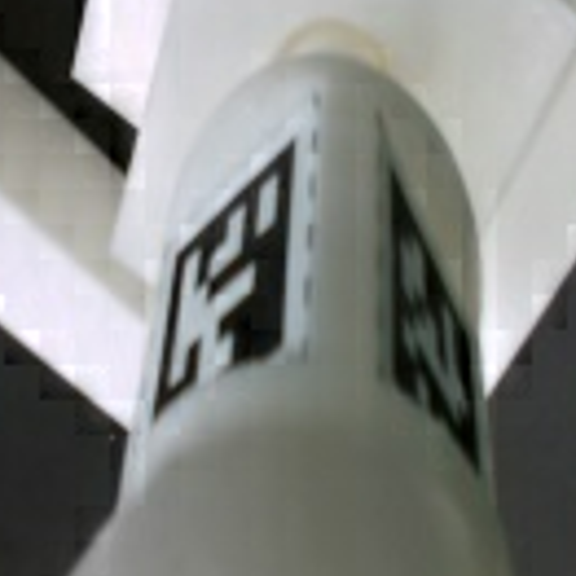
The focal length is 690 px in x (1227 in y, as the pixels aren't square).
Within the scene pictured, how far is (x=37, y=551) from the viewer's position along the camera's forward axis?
9.28 inches

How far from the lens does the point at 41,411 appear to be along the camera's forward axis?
21.5cm

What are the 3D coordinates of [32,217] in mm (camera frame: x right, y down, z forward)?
(-59, -9, 158)

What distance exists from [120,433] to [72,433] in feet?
0.052

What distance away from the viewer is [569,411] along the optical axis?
0.218 m

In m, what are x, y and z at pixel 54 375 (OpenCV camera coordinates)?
(-0.072, 0.015, 0.210)

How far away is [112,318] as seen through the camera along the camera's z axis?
16.5 cm

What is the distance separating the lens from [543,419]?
21.9 cm

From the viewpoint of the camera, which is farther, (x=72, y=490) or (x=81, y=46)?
(x=72, y=490)

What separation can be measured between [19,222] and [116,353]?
0.029m

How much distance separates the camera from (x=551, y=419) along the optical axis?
0.718ft

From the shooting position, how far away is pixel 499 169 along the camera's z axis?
0.130 metres

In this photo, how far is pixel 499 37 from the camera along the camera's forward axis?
0.398 ft

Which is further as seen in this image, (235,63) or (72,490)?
(72,490)

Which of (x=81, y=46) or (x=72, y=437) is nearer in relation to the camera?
(x=81, y=46)

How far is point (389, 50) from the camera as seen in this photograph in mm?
121

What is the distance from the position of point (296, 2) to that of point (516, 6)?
36mm

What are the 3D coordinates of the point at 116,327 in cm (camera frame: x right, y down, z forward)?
(-4.2, 0.5, 16.6)

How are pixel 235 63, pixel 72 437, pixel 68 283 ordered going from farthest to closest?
pixel 72 437 > pixel 68 283 > pixel 235 63

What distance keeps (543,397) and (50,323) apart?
0.472 feet

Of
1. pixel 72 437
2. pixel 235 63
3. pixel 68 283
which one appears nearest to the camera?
pixel 235 63
